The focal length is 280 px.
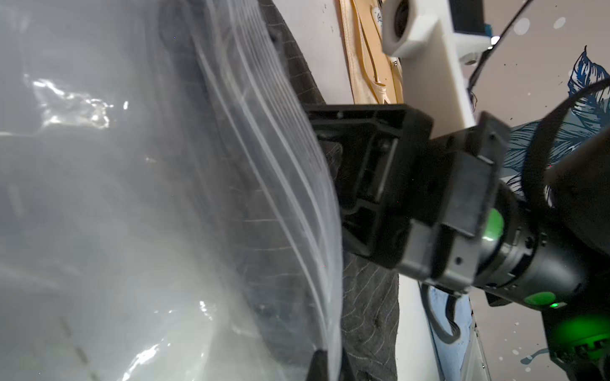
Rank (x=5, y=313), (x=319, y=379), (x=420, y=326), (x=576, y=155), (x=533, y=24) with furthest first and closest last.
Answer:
(x=533, y=24) > (x=420, y=326) > (x=576, y=155) > (x=5, y=313) > (x=319, y=379)

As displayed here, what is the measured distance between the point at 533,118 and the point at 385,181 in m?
0.54

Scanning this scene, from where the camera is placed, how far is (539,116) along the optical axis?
0.47m

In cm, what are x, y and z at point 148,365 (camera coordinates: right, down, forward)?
(-7.1, 7.6, 13.4)

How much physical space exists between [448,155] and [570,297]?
10.5 cm

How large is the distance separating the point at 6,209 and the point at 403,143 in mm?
152

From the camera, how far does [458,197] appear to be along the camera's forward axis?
9.8 centimetres

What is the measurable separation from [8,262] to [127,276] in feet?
0.12

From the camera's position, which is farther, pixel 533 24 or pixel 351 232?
pixel 533 24

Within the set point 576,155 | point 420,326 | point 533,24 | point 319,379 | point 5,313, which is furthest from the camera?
point 533,24

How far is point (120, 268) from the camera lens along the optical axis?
0.13 metres

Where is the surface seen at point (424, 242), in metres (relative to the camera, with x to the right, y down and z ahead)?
(0.044, 0.018, 0.101)

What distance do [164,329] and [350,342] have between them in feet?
0.45

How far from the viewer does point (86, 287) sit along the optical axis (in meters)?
0.12

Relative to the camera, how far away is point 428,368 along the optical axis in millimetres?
371

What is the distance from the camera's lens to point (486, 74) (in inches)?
20.16

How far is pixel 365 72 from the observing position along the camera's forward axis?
35.6cm

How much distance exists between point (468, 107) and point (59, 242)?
0.593ft

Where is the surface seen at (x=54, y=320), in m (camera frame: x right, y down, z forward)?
(-0.095, 0.047, 0.115)

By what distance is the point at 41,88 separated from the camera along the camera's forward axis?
0.398 ft

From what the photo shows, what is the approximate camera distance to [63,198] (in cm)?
12.3

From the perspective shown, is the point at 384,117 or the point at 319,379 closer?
the point at 319,379

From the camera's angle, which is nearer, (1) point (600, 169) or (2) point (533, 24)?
(1) point (600, 169)
